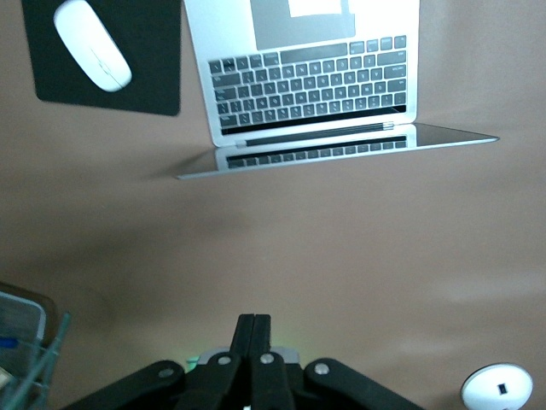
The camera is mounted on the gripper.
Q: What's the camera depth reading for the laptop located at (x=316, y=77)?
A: The laptop located at (x=316, y=77) sits about 46.1 cm away.
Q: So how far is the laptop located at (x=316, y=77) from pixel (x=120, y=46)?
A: My estimate is 27.3 cm.
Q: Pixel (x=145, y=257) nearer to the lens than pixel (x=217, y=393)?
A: Nope.
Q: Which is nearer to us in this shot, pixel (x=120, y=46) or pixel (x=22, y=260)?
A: Pixel (x=120, y=46) is in front.
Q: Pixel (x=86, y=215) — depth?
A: Approximately 54.1 cm.
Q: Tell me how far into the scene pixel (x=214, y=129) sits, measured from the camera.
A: That's 48.8 cm.
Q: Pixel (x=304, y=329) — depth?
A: Approximately 63.2 cm.
